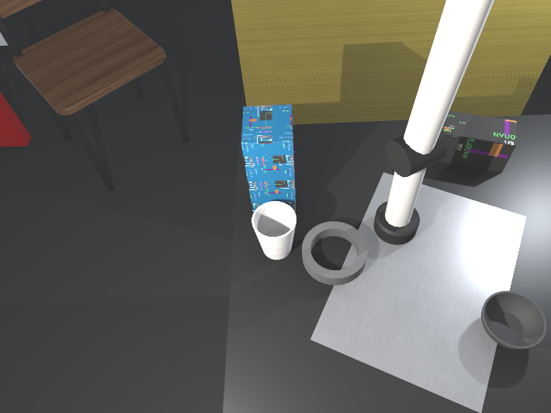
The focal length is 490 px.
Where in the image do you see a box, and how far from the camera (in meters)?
[268,154], 0.684 meters

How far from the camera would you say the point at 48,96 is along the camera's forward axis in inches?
65.83

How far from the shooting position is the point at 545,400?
2.143 ft

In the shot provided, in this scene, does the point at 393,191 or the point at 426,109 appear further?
the point at 393,191

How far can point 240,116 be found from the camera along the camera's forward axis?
7.237ft

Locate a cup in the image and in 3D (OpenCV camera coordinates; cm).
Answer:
(275, 225), at (-0.1, 3.1, 80.0)

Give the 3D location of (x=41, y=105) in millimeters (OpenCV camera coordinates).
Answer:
(-1118, -484, 2329)

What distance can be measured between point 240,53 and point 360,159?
39.1 cm

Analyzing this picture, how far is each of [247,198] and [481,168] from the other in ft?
1.378

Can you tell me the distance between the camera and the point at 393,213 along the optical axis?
75.6 cm

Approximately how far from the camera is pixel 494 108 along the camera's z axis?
4.010 feet

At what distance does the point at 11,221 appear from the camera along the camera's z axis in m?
1.951

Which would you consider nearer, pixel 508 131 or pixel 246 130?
pixel 246 130

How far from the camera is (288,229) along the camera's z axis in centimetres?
79.1

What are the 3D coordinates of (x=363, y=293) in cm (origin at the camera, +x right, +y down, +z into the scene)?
(13.6, 13.5, 75.4)

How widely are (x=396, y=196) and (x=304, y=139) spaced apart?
0.277m

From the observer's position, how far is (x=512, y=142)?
2.666 ft

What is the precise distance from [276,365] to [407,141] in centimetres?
36.0
